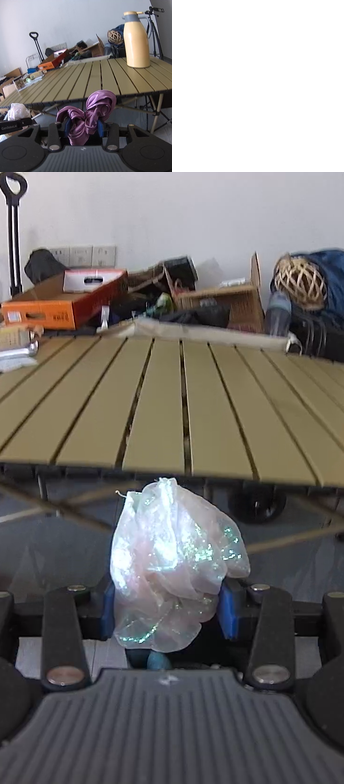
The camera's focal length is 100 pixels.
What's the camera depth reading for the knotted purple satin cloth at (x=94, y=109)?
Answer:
Around 0.129m.
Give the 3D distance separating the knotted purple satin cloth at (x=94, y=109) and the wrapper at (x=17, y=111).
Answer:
Around 0.178m.
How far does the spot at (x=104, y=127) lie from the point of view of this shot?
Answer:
Around 0.091m.
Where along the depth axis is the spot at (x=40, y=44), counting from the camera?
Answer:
Around 1.320m.
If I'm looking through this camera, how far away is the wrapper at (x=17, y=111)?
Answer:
Around 0.181m.
